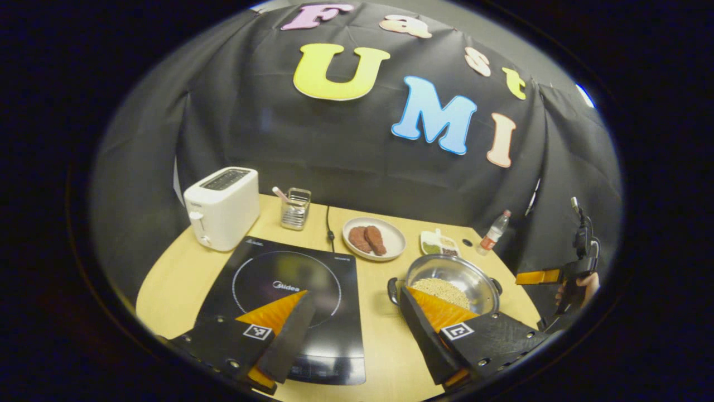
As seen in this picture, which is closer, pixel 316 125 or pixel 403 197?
pixel 316 125

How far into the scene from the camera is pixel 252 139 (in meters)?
0.58

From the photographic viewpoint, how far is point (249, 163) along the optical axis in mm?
625

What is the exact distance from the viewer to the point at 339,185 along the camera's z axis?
0.71 metres

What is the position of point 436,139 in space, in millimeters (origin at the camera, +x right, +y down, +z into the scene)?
(329, -312, 642)

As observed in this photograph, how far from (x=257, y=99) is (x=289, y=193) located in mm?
459

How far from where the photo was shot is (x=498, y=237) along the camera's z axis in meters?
0.54

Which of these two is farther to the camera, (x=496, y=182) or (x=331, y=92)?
(x=496, y=182)

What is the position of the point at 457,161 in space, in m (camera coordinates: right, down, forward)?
(0.450, -0.225, 0.692)

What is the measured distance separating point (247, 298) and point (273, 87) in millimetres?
748

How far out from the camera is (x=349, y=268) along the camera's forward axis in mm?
374

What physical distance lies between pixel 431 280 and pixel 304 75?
2.898 ft

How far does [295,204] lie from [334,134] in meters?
0.33

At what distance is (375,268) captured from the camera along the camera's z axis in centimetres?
45.1

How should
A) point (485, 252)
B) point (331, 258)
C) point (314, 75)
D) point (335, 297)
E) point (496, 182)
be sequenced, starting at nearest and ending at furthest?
point (335, 297) < point (331, 258) < point (314, 75) < point (485, 252) < point (496, 182)

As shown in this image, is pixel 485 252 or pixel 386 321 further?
pixel 485 252

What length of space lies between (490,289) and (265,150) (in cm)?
92.4

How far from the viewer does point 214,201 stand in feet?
0.99

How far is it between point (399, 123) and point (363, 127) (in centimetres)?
13.9

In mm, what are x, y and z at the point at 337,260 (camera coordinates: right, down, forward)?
(-44, 142, 391)

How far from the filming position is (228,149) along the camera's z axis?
0.58m

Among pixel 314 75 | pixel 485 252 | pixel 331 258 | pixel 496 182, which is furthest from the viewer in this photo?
pixel 496 182

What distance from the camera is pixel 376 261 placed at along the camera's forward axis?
479mm
